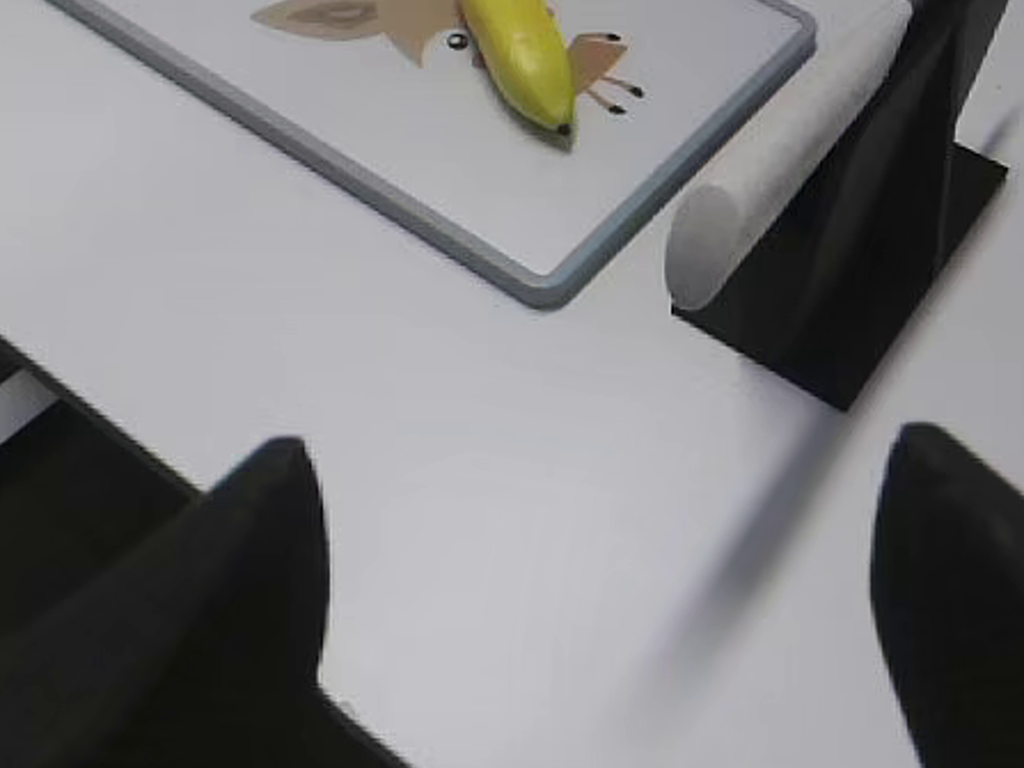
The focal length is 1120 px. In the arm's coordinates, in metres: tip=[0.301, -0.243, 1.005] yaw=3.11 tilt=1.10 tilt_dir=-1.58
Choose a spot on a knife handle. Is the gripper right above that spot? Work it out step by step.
Knife handle: at (789, 154)
Spot straight below the gripper: below the picture
Offset right in the picture: about 0.046 m
Offset up in the picture: about 0.149 m
Picture right, in the arm's axes = (cos(yaw), sin(yaw)) = (cos(3.11), sin(3.11)) = (-1.000, 0.032)
Picture up, in the arm's axes = (-sin(yaw), cos(yaw)) = (-0.032, -1.000)
Move = offset right * picture right + offset up * picture up = 0.046 * (-1.000, 0.032) + 0.149 * (-0.032, -1.000) = (-0.051, -0.148) m
Goal = tip + move = (0.301, -0.243) + (-0.051, -0.148) = (0.250, -0.391) m
Distance to move = sqrt((-0.051)^2 + (-0.148)^2) = 0.157 m
Lined up (within 0.02 m)? 0.157 >= 0.02, so no
